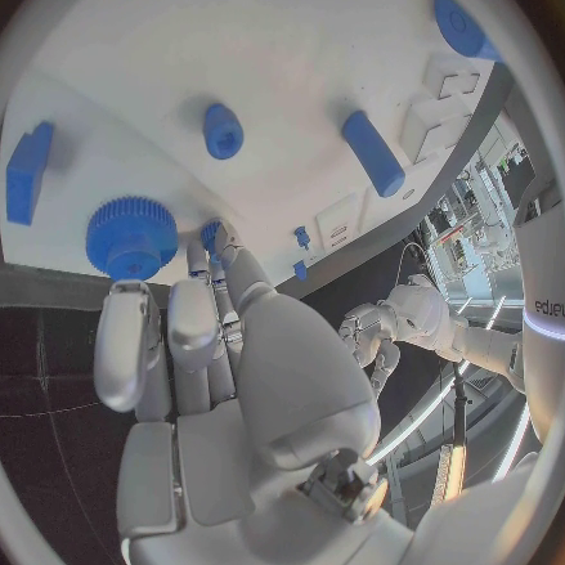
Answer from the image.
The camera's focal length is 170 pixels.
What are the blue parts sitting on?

A white board or tabletop

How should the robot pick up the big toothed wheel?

Grip it gently by its raised central hub or around its rim, keeping the teeth from being knocked.

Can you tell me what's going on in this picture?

A silvery robot hand reaches toward blue gears and other blue parts on a white surface, with another robot arm and hand visible in the background.

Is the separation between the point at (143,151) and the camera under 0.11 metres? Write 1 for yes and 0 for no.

1

